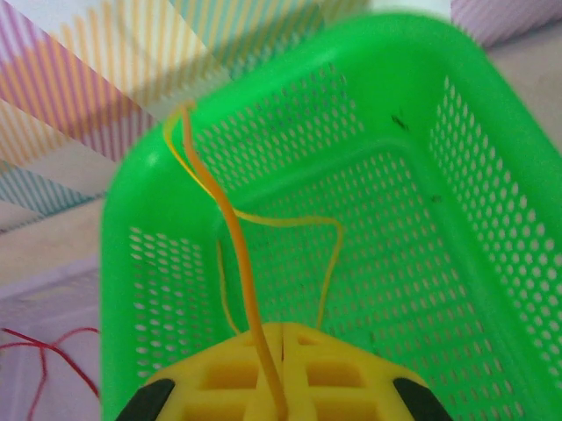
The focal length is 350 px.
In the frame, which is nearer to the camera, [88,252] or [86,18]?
[86,18]

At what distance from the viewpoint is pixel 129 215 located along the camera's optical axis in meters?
0.259

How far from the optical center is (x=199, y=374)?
0.067 m

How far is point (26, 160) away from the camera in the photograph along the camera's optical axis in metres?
0.363

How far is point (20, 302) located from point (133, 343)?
183mm

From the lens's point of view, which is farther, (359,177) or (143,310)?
(359,177)

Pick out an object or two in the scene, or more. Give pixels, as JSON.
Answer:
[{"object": "yellow cable", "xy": [237, 245]}]

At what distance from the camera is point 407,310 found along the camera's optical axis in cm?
23.4

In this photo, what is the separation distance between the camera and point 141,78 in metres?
0.282

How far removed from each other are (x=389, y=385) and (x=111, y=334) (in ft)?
0.671

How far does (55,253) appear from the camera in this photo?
1.379ft

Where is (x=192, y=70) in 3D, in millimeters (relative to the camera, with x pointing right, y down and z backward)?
(-69, -115, -280)

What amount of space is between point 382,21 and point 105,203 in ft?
0.750

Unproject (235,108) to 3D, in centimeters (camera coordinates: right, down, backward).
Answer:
(-2.9, -7.4, -24.6)

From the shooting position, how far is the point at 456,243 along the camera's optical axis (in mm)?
233

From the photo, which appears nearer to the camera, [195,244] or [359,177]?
[359,177]

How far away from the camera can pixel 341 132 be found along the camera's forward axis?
279 mm

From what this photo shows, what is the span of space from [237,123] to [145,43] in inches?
3.52
